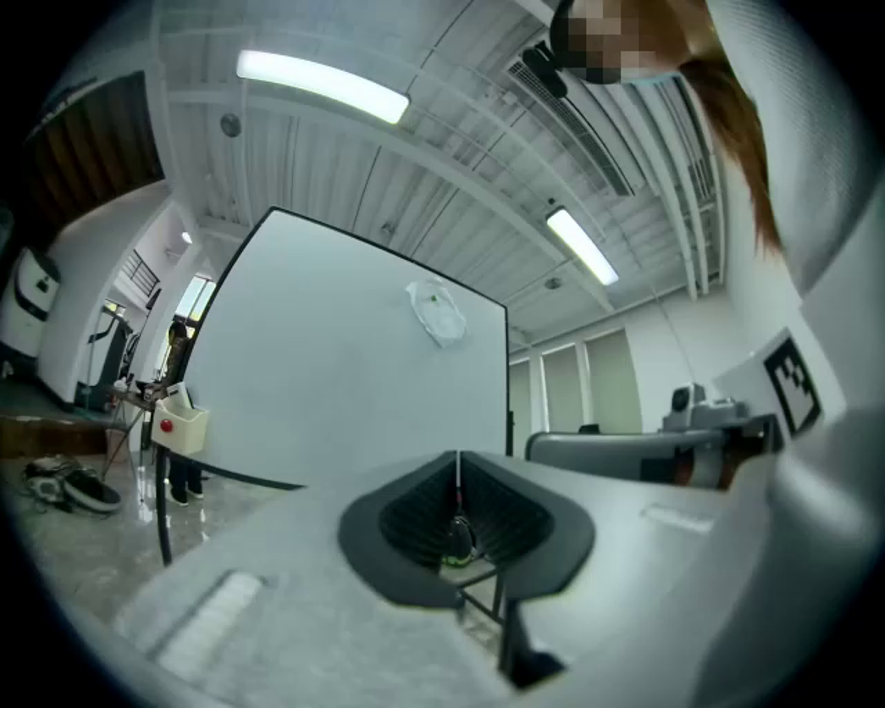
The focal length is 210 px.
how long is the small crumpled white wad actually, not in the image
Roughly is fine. 28 cm
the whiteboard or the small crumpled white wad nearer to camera The whiteboard
